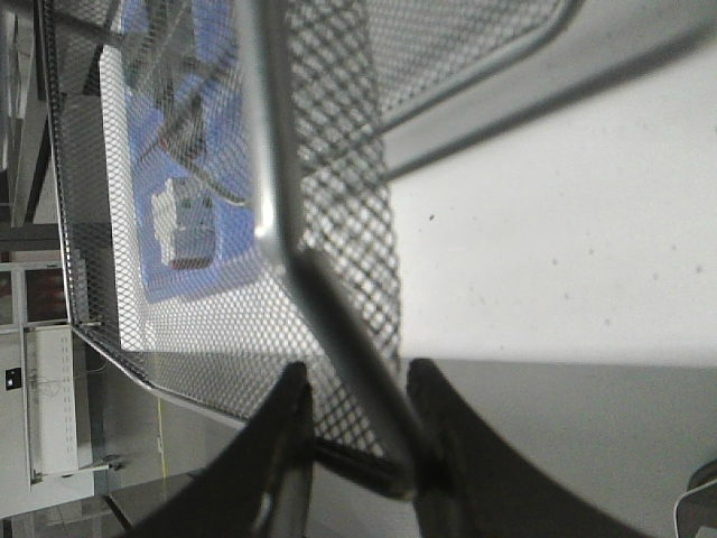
The point at column 267, row 183 lies at roughly 79 millimeters from the camera.
From the lens, the point at column 224, row 65 is about 235 millimeters away.
distance from the point at column 327, row 453 to the point at column 288, row 368 is roughly 26 millimeters
The point at column 428, row 421 sits 84 millimeters from the camera.
The point at column 288, row 368 is at a depth of 103 millimeters.
